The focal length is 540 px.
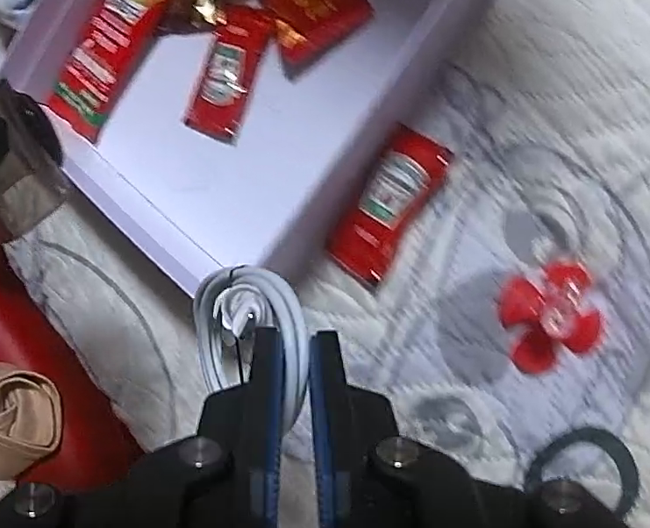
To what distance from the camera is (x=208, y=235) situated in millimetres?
300

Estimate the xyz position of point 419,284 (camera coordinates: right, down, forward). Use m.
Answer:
(0.048, 0.011, 0.274)

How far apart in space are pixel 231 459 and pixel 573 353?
0.22 metres

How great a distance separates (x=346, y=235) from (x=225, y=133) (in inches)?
3.47

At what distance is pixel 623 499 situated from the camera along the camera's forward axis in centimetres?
23.2

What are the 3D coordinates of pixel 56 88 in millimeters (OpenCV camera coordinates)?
(-176, -112, 310)

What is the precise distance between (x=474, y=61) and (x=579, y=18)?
66mm

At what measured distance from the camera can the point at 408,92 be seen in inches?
10.01

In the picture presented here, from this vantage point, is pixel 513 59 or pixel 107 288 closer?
pixel 513 59

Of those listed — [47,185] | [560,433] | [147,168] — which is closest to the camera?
[47,185]

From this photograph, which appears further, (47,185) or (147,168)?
(147,168)

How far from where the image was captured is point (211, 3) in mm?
289

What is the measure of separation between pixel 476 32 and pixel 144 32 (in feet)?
0.64

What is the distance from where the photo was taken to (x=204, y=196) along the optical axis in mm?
298

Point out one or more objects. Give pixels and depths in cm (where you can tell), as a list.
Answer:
- open white box (435, 53)
- coiled white cable (246, 308)
- red ketchup packet (389, 207): 27.4 cm

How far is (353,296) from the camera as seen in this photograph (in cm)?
28.5

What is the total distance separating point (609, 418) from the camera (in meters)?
0.24

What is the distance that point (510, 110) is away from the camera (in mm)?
262
